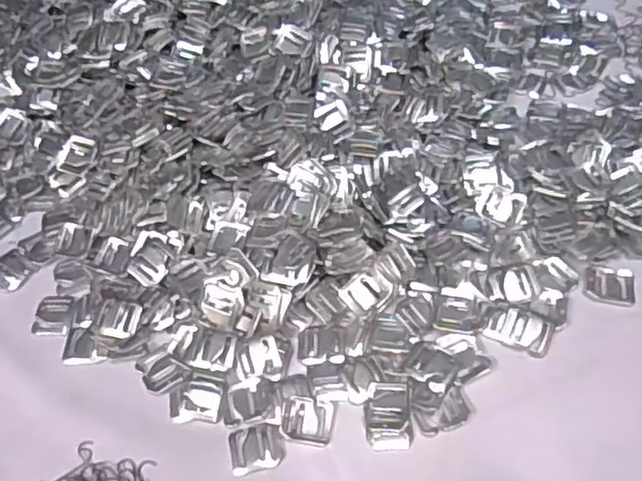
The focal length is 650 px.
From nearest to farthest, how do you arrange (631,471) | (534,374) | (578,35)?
(631,471)
(534,374)
(578,35)

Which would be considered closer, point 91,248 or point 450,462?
point 450,462

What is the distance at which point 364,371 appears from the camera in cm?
45.9

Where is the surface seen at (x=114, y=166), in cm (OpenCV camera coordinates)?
(-17.8, -6.3, 55.4)

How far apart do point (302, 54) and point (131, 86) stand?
158mm

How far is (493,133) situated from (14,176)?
1.406ft

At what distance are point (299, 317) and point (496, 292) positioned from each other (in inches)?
5.85

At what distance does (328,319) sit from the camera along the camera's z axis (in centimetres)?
48.5

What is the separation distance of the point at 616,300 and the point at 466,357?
0.124 m

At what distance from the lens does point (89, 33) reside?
62.4cm

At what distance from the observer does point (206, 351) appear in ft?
1.535

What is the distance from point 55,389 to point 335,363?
205mm

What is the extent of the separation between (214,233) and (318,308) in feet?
0.327

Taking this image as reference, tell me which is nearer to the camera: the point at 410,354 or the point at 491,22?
the point at 410,354

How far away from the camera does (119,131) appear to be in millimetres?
569

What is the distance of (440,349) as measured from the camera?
0.461 metres

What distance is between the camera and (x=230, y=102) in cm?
54.6

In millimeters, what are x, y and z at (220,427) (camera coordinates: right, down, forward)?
(-69, 129, 446)

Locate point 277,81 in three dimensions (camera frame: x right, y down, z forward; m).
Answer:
(-0.038, -0.137, 0.562)

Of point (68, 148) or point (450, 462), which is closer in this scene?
point (450, 462)

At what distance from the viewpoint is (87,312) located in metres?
0.500

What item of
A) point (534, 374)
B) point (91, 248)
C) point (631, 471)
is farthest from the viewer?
point (91, 248)

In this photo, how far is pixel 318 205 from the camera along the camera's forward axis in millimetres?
489
